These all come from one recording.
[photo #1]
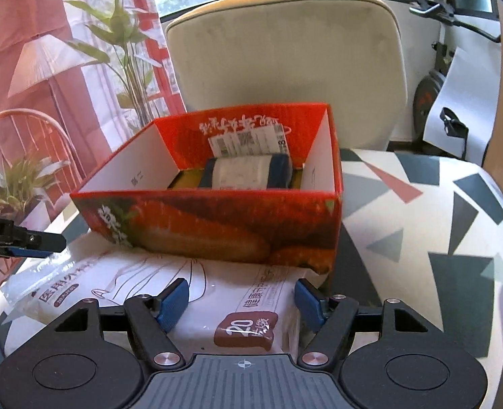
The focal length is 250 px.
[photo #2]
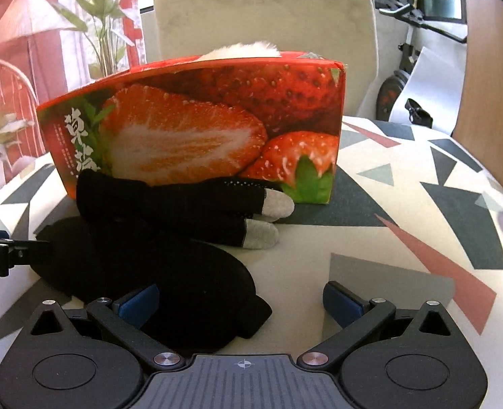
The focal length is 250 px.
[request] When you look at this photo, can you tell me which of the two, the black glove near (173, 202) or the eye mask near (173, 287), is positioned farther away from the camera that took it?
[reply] The black glove.
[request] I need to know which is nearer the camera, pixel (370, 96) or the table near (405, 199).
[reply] The table near (405, 199).
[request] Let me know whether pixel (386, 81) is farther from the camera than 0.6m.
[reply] Yes.
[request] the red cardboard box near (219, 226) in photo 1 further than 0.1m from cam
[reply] Yes.
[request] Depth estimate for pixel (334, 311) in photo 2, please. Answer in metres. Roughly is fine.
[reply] 0.11m.
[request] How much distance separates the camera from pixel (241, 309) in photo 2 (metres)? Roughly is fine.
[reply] 0.13m.
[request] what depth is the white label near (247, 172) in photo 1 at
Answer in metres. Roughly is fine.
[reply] 0.35m.
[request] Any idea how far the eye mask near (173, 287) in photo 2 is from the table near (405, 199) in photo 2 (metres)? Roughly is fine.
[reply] 0.23m.
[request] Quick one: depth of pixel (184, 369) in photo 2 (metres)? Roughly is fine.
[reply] 0.05m.
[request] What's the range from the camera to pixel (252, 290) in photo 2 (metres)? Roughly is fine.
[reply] 0.14m.
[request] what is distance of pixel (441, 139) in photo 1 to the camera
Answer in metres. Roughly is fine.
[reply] 0.80m.
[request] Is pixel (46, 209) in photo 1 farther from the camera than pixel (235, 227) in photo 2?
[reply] Yes.
